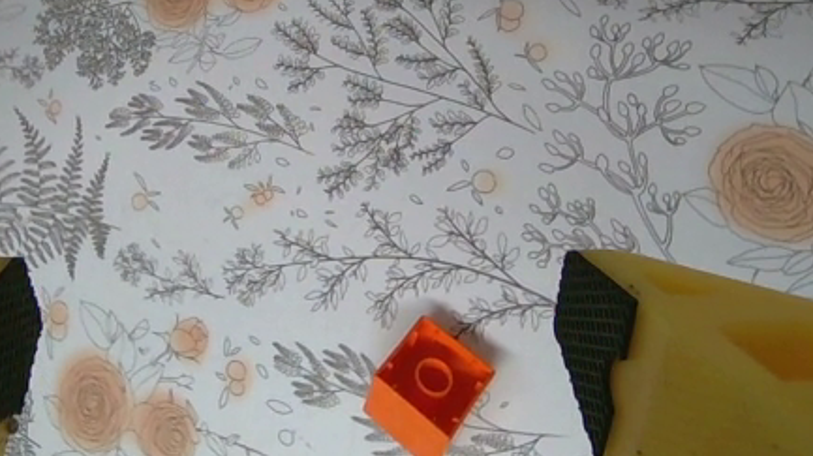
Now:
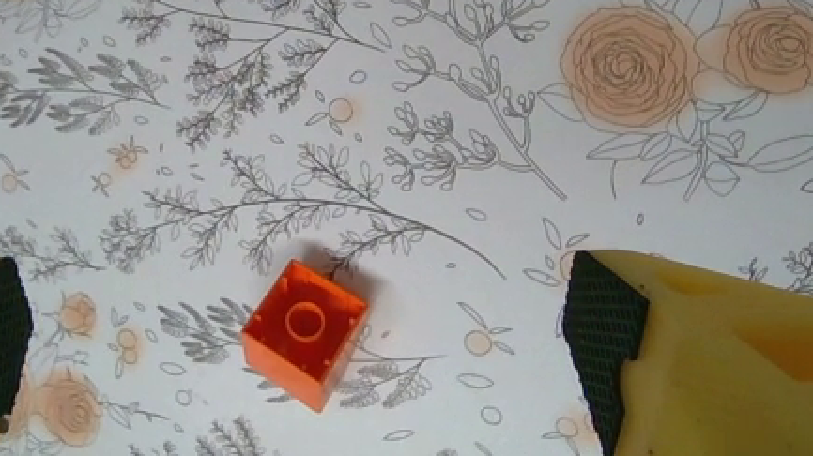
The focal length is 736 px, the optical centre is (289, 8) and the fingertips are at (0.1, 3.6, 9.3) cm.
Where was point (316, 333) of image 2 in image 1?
[443, 390]
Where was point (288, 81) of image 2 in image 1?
[435, 147]
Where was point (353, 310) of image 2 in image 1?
[479, 375]
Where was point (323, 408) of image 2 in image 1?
out of view
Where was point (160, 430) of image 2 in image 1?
out of view
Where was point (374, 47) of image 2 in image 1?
[524, 128]
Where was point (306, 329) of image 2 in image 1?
[434, 385]
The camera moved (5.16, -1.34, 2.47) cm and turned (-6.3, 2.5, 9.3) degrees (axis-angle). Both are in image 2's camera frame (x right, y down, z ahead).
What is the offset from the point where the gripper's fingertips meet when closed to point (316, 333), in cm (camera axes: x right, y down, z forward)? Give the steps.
Same point in image 1: (443, 390)
Lens distortion: small
Without the rotation = (443, 390) rotated by (6.3, -2.5, -9.3) degrees = (453, 265)
Shift in x = 453 − 316 = 137 px
Pixels from centre = 453 − 289 = 164 px
Depth = (focal length × move right − pixels from centre × move ahead) ÷ shift = (736 × 5.16 − 164 × 2.47) ÷ 137 = (3797.76 − 405.08) ÷ 137 = 3392.68 ÷ 137 = 24.8 cm
Right of the camera = (x − centre x) × depth ÷ focal length = (316 − 289) × 24.8 ÷ 736 = 0.9 cm
Down from the camera = (y − centre y) × depth ÷ focal length = (333 − 8) × 24.8 ÷ 736 = 11.0 cm
Offset = (right, down, depth) − fingertips = (0.9, 11.0, 24.8) − (0.1, 3.6, 9.3) = (0.8, 7.4, 15.5) cm
If I closed now, would that point be between the fingertips? no
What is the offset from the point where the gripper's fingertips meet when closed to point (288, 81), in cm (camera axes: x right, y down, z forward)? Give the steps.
Same point in image 1: (435, 147)
Lens distortion: small
Without the rotation = (435, 147) rotated by (6.3, -2.5, -9.3) degrees = (414, 42)
Shift in x = 414 − 288 = 126 px
Pixels from centre = 414 − 289 = 125 px
Depth = (focal length × move right − pixels from centre × move ahead) ÷ shift = (736 × 5.16 − 125 × 2.47) ÷ 126 = (3797.76 − 308.75) ÷ 126 = 3489.01 ÷ 126 = 27.7 cm
Right of the camera = (x − centre x) × depth ÷ focal length = (288 − 289) × 27.7 ÷ 736 = 0.0 cm
Down from the camera = (y − centre y) × depth ÷ focal length = (81 − 8) × 27.7 ÷ 736 = 2.7 cm
Offset = (right, down, depth) − fingertips = (0.0, 2.7, 27.7) − (0.1, 3.6, 9.3) = (-0.1, -0.9, 18.4) cm
If I closed now, would that point be between the fingertips? no
